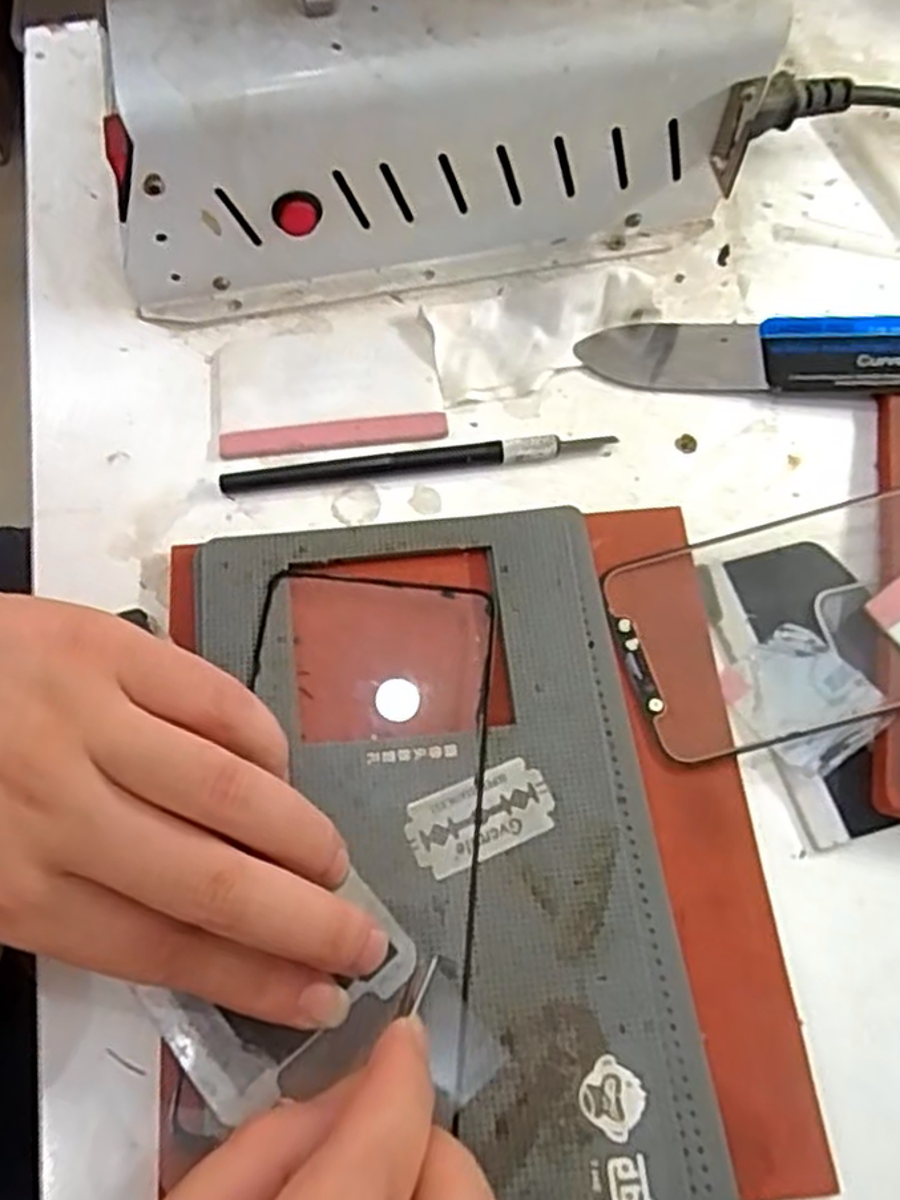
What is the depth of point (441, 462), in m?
0.297
